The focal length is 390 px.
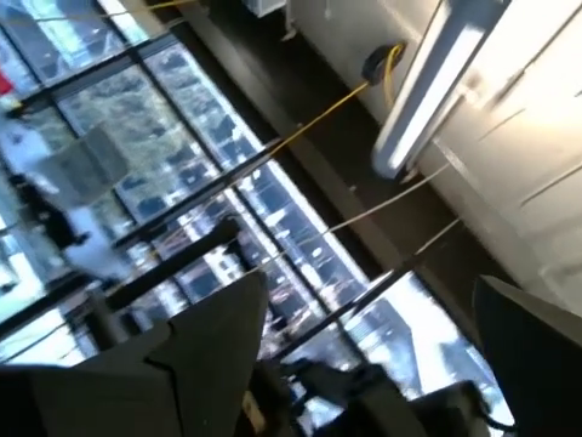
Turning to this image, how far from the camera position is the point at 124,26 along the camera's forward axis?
4001 mm

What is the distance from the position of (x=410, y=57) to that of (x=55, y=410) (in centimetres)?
307.5

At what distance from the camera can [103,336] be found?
98.8 cm

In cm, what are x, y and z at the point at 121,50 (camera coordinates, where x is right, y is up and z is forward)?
(-159.8, 160.1, 392.4)

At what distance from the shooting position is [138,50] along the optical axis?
3953mm

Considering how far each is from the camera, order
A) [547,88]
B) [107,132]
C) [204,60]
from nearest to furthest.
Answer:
[547,88] → [107,132] → [204,60]

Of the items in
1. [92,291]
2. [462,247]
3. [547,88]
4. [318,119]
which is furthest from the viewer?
[318,119]

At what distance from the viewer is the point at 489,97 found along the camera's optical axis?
2.41 metres

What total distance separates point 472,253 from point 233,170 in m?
2.22

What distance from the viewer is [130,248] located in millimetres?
3501

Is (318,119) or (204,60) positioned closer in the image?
(318,119)

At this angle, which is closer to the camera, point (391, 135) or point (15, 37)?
point (391, 135)

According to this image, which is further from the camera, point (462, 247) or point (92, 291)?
point (462, 247)

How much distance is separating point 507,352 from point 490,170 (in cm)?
301.9

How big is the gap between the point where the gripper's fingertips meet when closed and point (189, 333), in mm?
53

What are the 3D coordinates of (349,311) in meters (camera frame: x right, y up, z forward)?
(0.490, -0.765, 3.197)

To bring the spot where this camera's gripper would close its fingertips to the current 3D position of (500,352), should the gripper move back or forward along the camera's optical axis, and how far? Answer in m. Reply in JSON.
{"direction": "back", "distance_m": 0.022}

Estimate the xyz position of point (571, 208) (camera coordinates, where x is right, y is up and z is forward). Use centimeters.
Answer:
(178.8, 6.6, 231.4)

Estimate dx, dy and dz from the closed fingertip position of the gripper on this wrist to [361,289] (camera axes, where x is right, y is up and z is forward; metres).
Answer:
(0.589, -0.586, 3.197)

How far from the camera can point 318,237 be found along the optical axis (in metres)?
3.43

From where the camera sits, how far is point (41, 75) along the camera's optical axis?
3.85 meters

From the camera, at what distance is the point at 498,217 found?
291.0 cm

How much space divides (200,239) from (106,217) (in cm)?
277.3

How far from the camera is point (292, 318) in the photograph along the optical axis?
3259 millimetres

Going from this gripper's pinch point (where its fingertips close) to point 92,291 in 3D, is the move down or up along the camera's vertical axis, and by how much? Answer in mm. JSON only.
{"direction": "down", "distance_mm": 168}

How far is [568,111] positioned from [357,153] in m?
1.72

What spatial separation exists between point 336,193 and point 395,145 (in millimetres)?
1128
